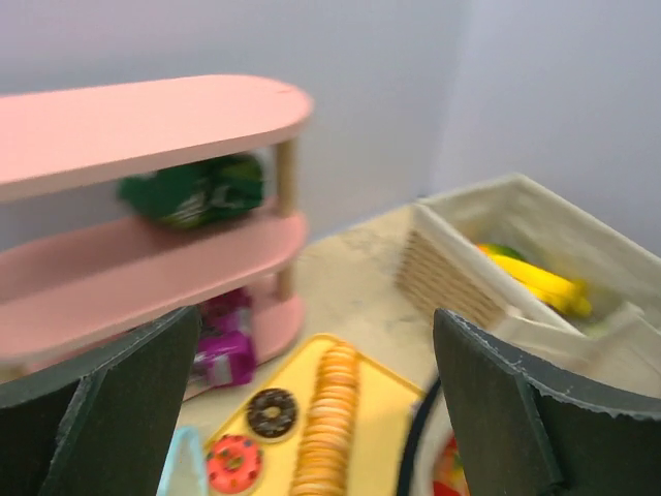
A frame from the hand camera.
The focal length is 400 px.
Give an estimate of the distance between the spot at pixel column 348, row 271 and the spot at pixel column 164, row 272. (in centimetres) ~38.4cm.
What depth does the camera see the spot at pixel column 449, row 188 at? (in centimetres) ~96.4cm.
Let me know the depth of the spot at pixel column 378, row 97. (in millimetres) ~750mm.
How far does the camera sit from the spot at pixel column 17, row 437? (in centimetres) ~6.3cm.
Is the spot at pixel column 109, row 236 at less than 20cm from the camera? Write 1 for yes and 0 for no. 0
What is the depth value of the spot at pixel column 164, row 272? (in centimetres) ~45.3cm.
